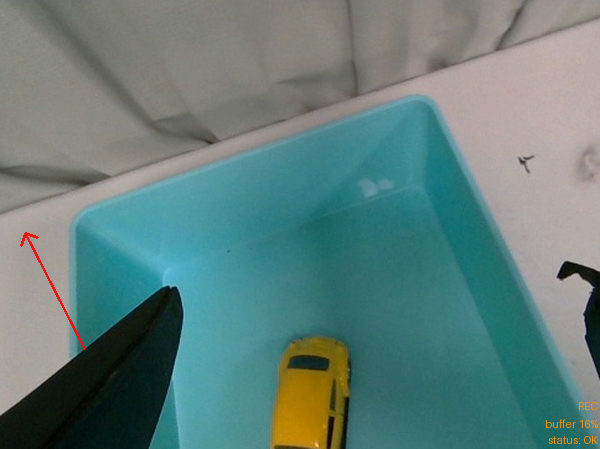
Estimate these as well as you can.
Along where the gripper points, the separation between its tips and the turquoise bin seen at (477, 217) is 15.9 centimetres.
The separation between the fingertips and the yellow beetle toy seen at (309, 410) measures 21.9 centimetres.
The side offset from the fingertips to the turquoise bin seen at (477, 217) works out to 7.7 centimetres to the right.
